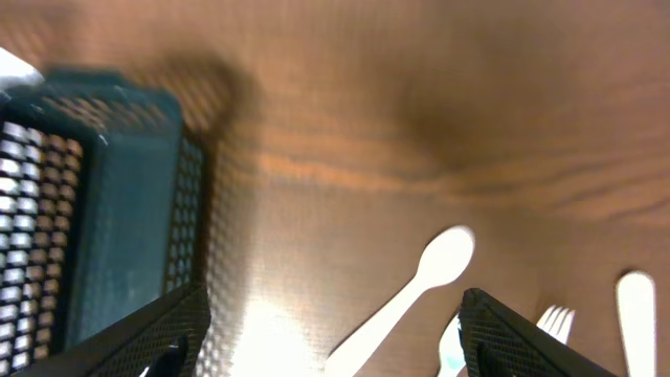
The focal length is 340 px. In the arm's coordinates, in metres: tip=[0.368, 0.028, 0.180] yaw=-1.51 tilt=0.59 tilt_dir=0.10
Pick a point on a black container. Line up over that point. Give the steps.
Black container: at (95, 211)
Where the gripper would land: (339, 265)
Error right in the picture ~ -0.206 m
Error up in the picture ~ 0.044 m
Picture right, in the arm's axes = (cos(yaw), sin(yaw)) = (cos(-1.51), sin(-1.51)) = (0.061, -0.998)
Picture up, in the arm's axes = (-sin(yaw), cos(yaw)) = (0.998, 0.061)
Move = error right * picture right + error up * picture up = -0.206 * (0.061, -0.998) + 0.044 * (0.998, 0.061) = (0.031, 0.208) m
Goal = tip + move = (0.368, 0.028) + (0.031, 0.208) = (0.399, 0.236) m
Length of the move = sqrt(0.031**2 + 0.208**2) = 0.210 m
Lined up before the move (within 0.02 m)? 0.210 >= 0.02, so no
